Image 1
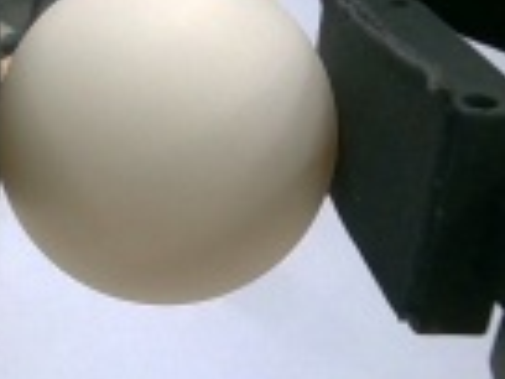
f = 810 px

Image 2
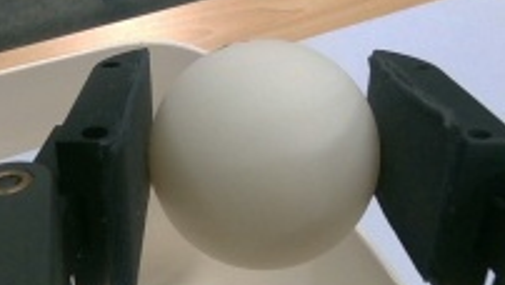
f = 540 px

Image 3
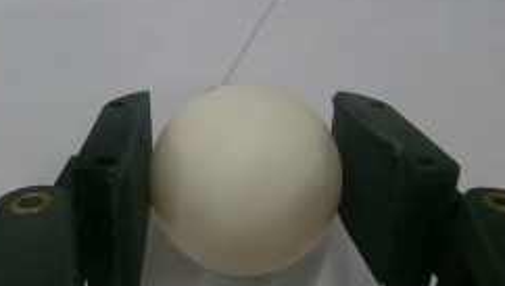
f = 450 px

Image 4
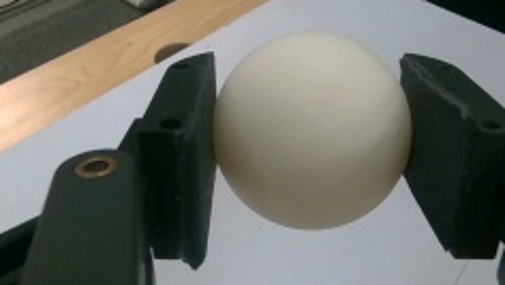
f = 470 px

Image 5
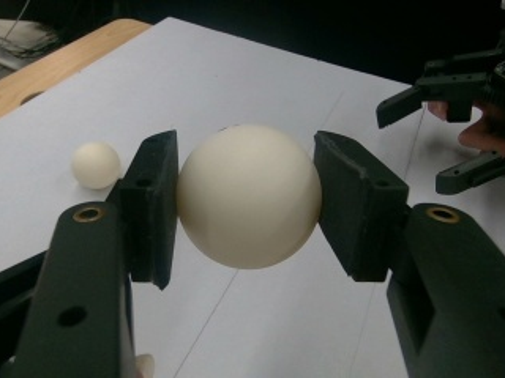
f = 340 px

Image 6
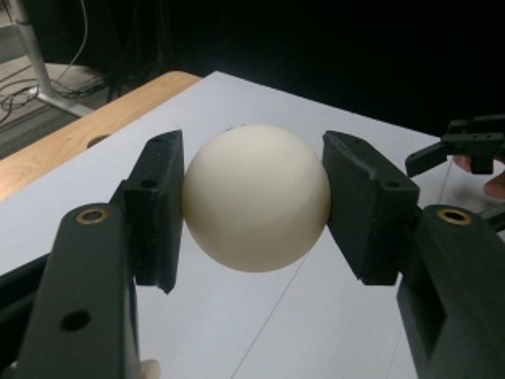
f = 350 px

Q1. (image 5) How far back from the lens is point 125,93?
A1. 387 mm

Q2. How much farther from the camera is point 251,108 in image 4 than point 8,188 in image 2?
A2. 25 mm

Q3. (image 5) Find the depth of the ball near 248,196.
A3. 94 mm

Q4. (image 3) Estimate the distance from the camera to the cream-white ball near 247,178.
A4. 84 mm

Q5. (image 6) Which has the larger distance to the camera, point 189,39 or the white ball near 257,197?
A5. Point 189,39

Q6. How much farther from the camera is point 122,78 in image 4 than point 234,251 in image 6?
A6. 350 mm

